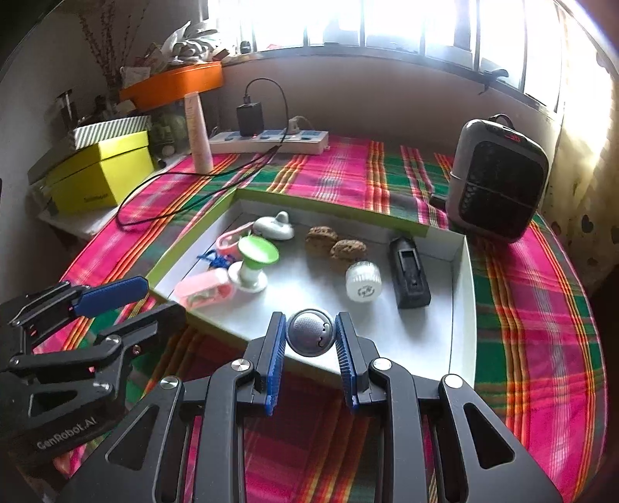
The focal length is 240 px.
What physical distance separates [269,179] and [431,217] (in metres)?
0.226

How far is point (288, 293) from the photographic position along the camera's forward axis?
0.190m

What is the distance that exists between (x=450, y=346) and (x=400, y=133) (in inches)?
19.76

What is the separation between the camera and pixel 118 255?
233mm

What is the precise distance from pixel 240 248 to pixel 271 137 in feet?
1.072

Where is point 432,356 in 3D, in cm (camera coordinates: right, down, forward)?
(9.0, 7.0, 14.4)

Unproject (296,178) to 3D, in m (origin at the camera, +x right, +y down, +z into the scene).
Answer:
(-0.016, -0.115, 0.324)

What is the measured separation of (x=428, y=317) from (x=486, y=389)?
79 millimetres

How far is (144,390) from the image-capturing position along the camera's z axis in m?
0.129

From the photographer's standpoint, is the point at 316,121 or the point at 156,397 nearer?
the point at 156,397

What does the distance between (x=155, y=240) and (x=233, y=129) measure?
477mm

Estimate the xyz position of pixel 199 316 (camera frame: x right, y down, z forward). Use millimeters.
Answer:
(-68, 36, 136)

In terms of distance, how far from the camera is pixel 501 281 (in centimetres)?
18.5

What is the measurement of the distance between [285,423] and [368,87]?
0.601 meters

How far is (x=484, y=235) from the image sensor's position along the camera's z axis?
0.226 meters

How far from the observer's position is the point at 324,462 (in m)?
0.103

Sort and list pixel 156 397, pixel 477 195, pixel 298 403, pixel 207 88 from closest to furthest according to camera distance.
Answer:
pixel 156 397 → pixel 298 403 → pixel 477 195 → pixel 207 88

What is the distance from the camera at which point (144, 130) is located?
370 millimetres

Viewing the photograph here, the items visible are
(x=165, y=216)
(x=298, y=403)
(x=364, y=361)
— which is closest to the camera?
(x=364, y=361)

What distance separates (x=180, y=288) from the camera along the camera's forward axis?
161 mm

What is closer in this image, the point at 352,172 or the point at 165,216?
the point at 165,216

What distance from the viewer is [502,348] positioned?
0.139m

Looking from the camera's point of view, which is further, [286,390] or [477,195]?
[477,195]
